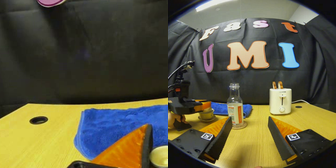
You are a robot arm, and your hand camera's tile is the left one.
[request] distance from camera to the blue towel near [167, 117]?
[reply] around 0.262 meters
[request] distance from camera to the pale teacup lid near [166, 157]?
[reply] around 0.106 meters
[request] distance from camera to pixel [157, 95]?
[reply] around 0.445 meters
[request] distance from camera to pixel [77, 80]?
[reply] around 0.504 meters
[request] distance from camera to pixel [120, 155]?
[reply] around 0.108 meters
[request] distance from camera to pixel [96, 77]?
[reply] around 0.481 meters
